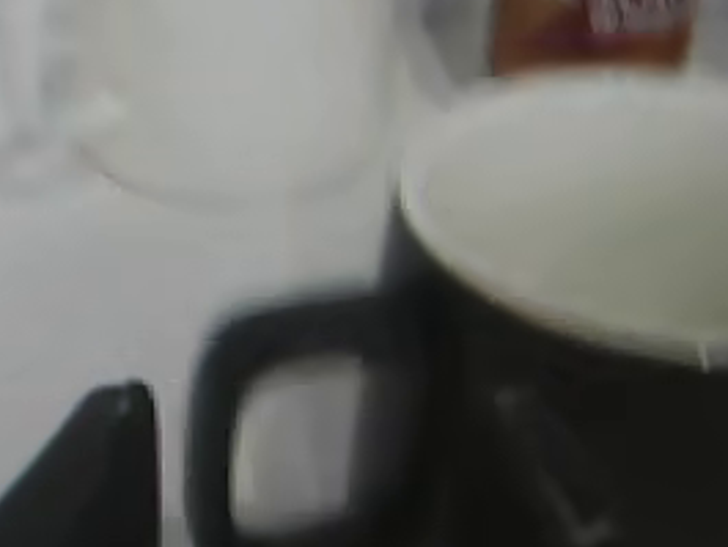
(1) what depth is the handle near x=215, y=454 at
Solution: 0.209m
(2) I want to know how far point x=135, y=103 is from the handle near x=215, y=454.
Solution: 0.161m
(3) Range to point x=443, y=144?
Solution: 0.225m
